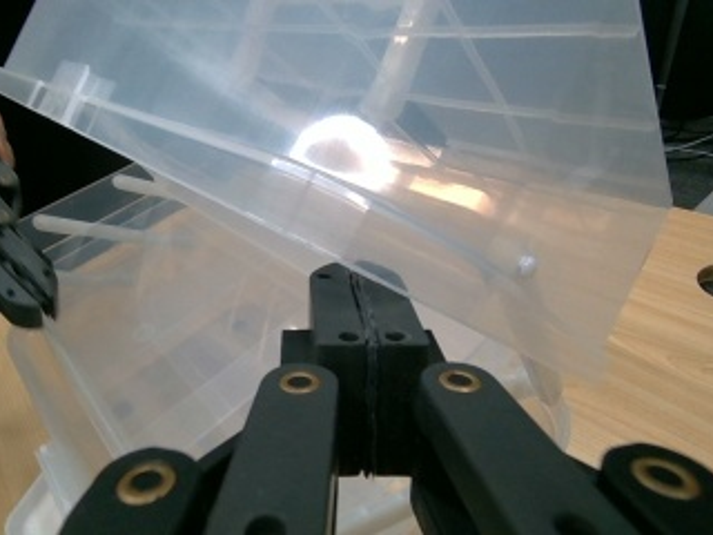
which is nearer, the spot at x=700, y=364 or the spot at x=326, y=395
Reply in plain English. That would be the spot at x=326, y=395.
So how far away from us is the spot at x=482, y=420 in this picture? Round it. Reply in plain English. 6 centimetres or so.
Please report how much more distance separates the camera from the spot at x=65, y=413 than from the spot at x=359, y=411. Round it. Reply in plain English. About 20 centimetres further away.
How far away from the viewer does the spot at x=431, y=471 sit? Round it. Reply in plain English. I'd say 7 centimetres.
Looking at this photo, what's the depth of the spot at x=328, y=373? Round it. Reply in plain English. Around 7 centimetres.
